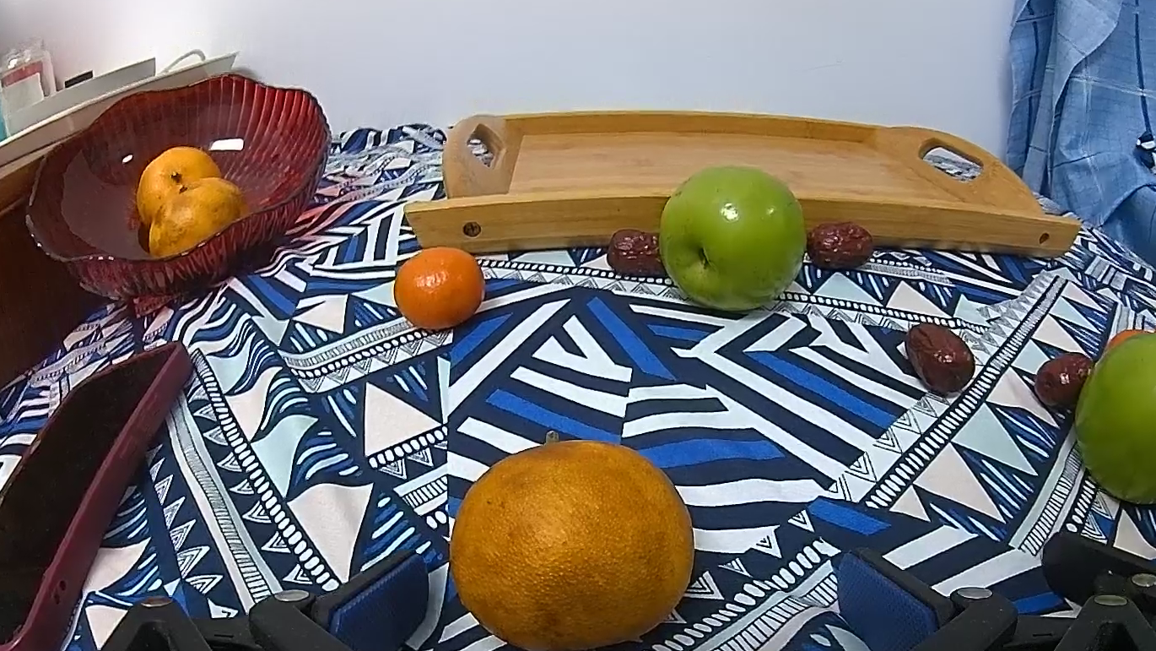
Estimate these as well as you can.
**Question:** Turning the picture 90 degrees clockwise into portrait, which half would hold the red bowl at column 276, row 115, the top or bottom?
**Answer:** Top.

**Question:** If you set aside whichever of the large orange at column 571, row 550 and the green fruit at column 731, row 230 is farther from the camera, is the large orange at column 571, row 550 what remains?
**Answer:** Yes.

